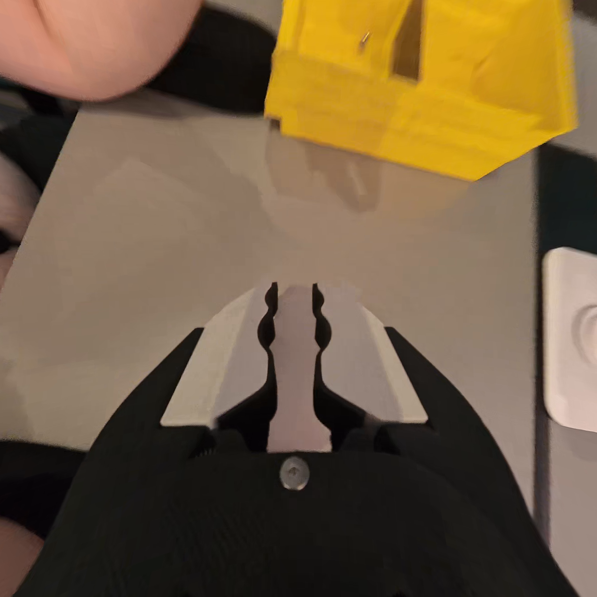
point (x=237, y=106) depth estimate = 29 centimetres.
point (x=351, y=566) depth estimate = 4 centimetres.
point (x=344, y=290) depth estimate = 29 centimetres.
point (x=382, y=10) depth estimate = 32 centimetres.
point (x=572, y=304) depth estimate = 32 centimetres.
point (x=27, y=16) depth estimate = 21 centimetres.
